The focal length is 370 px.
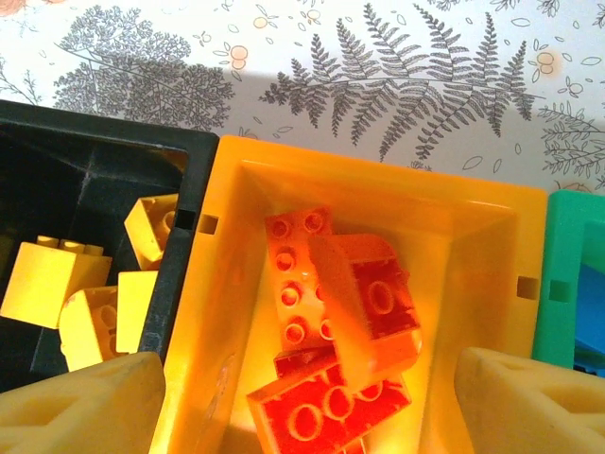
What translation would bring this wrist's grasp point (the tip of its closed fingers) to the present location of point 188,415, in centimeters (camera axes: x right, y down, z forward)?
(-4.3, 3.3, 3.9)

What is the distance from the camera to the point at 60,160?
20.1 centimetres

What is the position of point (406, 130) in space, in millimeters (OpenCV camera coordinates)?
(59, -56, 214)

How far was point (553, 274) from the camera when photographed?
0.396ft

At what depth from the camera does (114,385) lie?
73mm

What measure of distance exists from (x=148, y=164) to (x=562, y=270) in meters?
0.170

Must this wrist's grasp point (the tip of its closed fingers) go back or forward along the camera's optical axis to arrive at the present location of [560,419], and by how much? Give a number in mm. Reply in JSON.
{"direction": "back", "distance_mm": 34}

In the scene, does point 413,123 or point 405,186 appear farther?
point 413,123

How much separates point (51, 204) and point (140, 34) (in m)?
0.125

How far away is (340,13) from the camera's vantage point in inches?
9.03

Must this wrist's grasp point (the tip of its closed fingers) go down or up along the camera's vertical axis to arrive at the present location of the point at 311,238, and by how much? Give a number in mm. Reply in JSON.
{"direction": "up", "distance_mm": 30}

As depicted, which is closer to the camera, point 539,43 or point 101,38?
point 539,43

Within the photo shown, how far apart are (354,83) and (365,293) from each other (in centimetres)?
14.0

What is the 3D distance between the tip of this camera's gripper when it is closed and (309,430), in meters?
0.066

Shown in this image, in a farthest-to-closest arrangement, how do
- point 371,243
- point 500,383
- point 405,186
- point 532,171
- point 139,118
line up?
point 139,118 > point 532,171 > point 371,243 > point 405,186 > point 500,383

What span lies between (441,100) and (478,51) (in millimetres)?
38

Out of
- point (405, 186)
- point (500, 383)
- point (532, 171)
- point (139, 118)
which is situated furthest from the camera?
point (139, 118)

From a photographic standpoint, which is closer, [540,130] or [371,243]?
[371,243]

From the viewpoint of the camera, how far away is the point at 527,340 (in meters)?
0.119

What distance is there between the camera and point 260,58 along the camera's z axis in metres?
0.230

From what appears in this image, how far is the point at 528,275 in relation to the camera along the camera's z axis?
122 mm

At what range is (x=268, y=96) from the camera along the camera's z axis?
0.225 m

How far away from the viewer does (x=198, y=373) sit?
135 mm

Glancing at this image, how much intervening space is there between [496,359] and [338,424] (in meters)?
0.086

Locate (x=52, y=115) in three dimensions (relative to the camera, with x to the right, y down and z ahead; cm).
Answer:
(-10.2, -4.5, 14.8)

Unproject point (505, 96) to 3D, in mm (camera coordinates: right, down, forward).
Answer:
(116, -75, 211)

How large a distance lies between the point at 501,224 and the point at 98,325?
184mm
